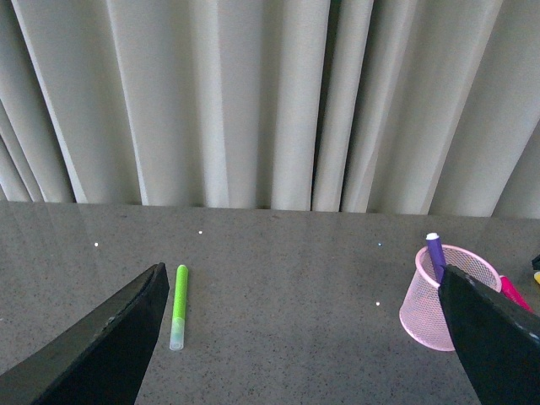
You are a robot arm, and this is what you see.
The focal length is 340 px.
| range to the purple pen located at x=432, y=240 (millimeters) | 397 |
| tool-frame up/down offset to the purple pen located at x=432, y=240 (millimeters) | down 163 |
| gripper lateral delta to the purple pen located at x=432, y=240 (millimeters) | right 184 |
